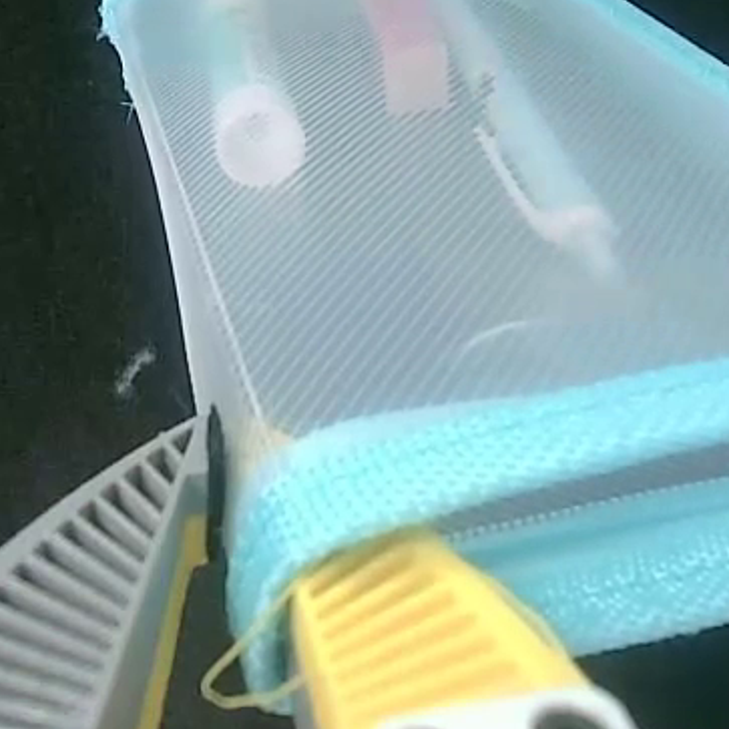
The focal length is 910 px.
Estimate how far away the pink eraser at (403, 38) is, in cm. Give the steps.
Physical size ≈ 1.8 cm
Opposite edges: (378, 45), (438, 29)
Apparent size = sqrt((438 - 378)^2 + (45 - 29)^2) = 62 px
Depth = focal length * physical size / apparent size = 910 * 1.8 / 62 = 26.4 cm
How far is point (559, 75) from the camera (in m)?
0.242
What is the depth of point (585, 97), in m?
0.234
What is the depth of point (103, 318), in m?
0.276
